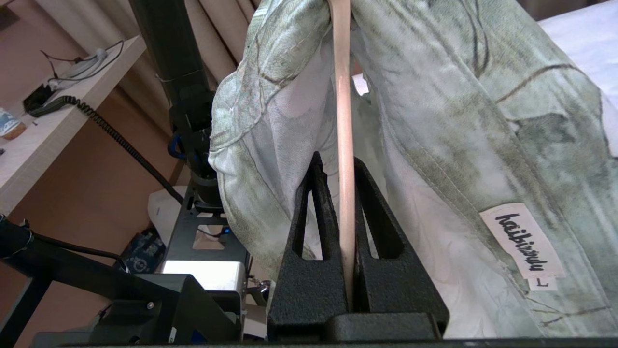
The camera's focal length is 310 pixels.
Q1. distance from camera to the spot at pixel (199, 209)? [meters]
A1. It's 0.599 meters away.

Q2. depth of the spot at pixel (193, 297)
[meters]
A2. It's roughly 0.308 meters from the lens.

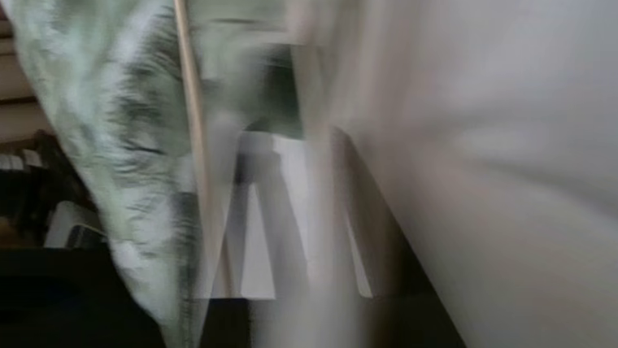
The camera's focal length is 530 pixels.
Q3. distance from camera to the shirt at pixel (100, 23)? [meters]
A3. It's 0.283 meters away.

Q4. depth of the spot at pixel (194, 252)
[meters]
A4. It's roughly 0.240 meters from the lens.

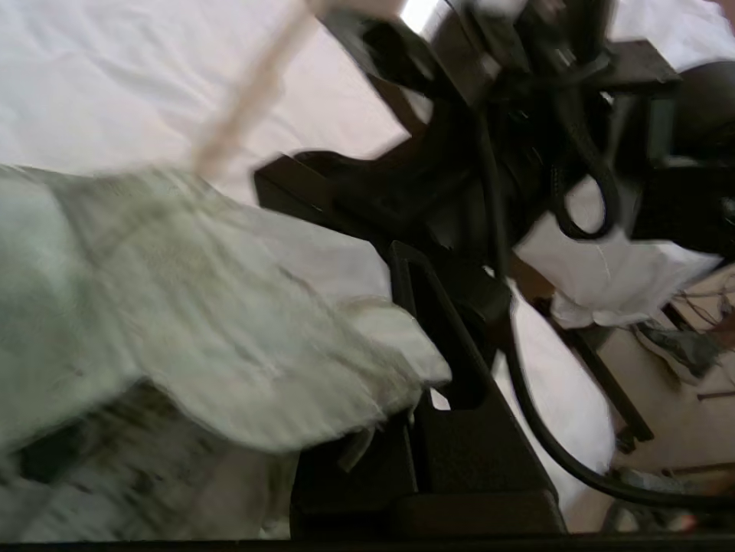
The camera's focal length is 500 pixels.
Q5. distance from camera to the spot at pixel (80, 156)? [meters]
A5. It's 0.431 meters away.

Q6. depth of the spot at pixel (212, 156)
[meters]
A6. It's roughly 0.494 meters from the lens.

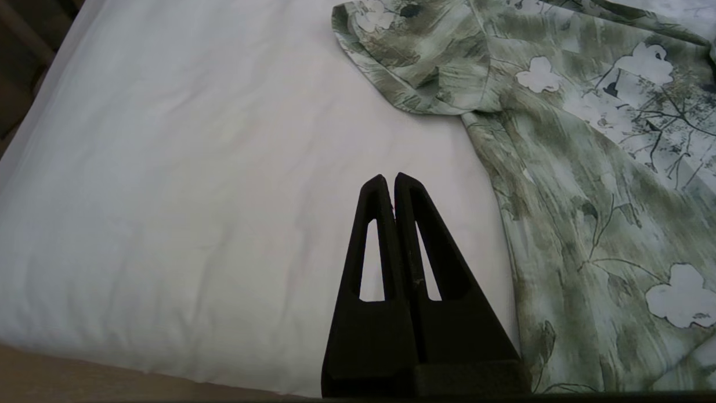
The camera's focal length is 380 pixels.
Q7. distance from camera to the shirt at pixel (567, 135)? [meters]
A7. It's 0.307 meters away.

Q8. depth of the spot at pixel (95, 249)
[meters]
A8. It's roughly 0.286 meters from the lens.

